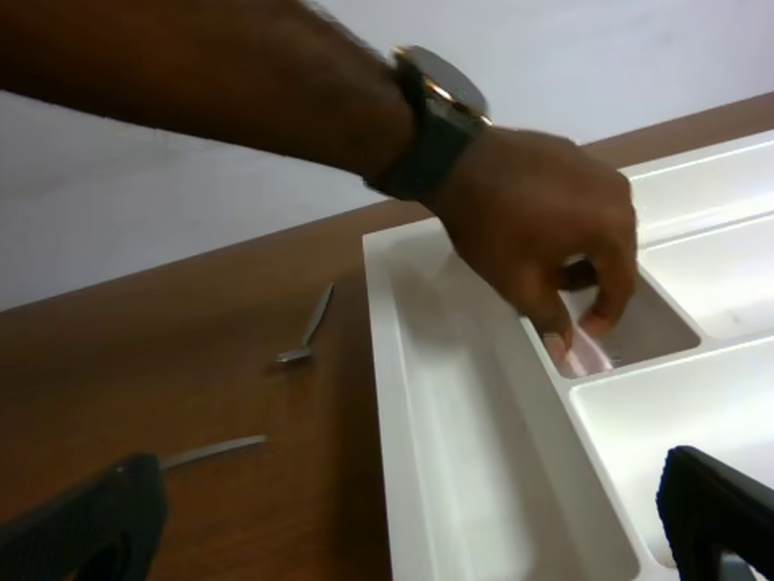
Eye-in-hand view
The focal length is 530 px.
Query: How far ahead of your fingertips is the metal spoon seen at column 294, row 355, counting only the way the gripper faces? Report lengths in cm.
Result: Still 27.7 centimetres.
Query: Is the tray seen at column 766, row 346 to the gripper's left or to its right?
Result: right
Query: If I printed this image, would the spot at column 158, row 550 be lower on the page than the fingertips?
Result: Yes.
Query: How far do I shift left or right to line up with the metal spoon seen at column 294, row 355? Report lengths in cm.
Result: Estimate: 9.6 centimetres left.
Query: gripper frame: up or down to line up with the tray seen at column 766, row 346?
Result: It's down.
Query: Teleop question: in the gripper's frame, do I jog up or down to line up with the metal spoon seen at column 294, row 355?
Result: The gripper should go down.
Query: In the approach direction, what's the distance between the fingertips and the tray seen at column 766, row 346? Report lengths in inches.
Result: Close to 6.1 inches.
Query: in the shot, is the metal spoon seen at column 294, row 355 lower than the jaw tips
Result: No.
